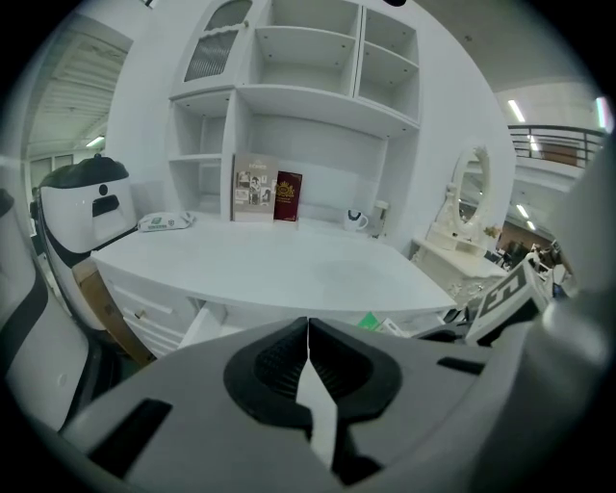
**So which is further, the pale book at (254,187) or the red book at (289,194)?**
the red book

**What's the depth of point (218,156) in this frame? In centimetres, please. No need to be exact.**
43 centimeters

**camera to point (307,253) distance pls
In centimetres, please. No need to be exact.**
41 centimeters

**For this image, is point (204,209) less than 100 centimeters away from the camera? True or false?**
true

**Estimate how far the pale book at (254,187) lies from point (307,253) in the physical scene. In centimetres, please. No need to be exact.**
36 centimeters

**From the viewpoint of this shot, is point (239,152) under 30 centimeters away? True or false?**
false

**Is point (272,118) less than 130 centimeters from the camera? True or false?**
true

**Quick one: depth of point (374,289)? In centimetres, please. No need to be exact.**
30 centimeters

